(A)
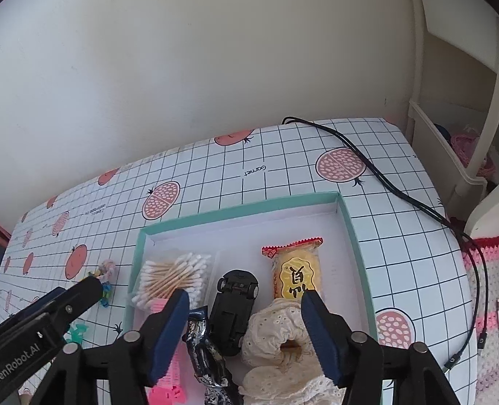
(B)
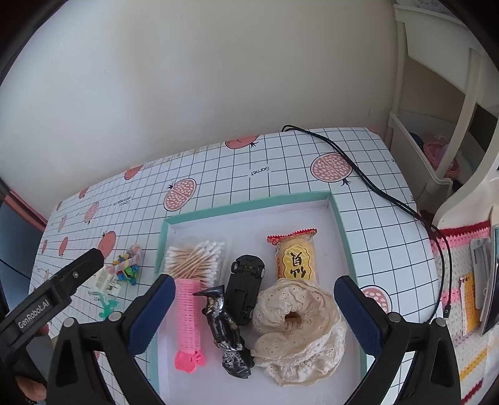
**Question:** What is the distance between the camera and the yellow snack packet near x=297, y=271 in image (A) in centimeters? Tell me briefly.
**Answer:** 17.4 cm or so.

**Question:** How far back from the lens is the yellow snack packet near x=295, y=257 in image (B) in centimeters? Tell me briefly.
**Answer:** The yellow snack packet near x=295, y=257 in image (B) sits about 19.0 cm away.

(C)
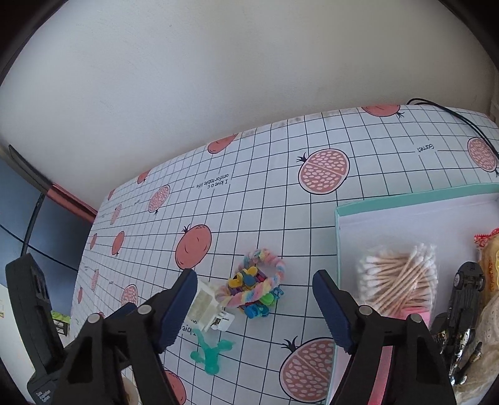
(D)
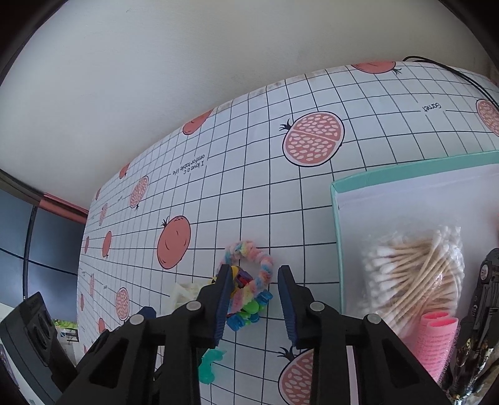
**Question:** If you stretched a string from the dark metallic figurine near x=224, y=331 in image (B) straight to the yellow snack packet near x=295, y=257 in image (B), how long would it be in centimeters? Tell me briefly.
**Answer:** It's about 10.0 cm.

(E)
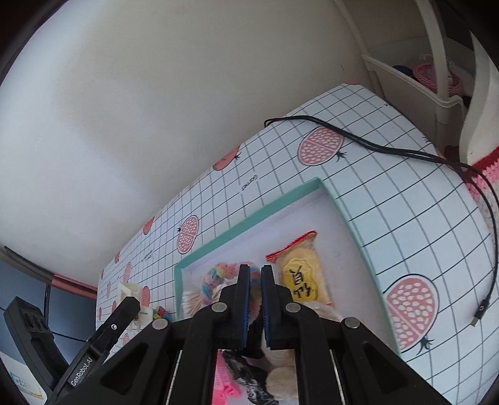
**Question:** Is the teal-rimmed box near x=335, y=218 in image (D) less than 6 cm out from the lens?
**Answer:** No

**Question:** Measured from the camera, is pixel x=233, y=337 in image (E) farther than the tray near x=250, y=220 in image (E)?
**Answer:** No

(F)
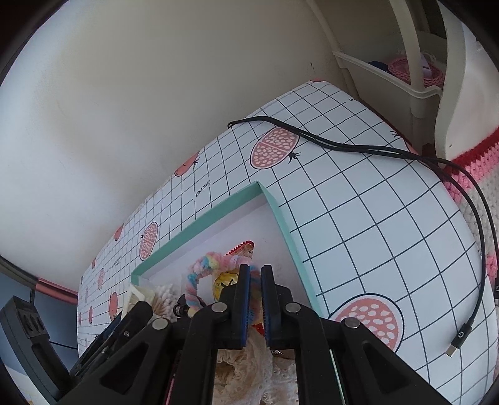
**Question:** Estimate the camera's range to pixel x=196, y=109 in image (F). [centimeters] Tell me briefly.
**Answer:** Around 32.0 cm.

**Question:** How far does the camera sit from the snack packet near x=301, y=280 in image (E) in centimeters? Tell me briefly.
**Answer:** 14.8 cm from the camera.

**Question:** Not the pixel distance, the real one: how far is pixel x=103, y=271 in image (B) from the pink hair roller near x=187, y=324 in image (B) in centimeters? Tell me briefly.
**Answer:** Roughly 20.2 cm.

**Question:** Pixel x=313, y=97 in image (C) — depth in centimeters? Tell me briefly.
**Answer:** That's 30.0 cm.

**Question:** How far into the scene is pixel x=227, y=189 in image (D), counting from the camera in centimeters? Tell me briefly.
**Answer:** It's about 20.2 cm away.

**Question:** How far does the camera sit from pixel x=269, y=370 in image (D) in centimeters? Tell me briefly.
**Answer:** Approximately 12.2 cm.

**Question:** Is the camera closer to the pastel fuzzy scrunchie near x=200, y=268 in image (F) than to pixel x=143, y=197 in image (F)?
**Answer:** Yes

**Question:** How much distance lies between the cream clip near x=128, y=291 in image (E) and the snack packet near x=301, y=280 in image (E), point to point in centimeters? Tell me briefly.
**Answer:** Roughly 17.5 cm.

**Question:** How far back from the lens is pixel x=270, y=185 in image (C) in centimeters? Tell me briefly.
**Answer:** Looks like 24.1 cm.

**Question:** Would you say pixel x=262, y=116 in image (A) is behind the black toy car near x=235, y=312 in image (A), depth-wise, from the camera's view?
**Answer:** Yes

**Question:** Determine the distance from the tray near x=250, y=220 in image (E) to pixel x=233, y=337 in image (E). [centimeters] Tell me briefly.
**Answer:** Estimated: 15.5 cm.

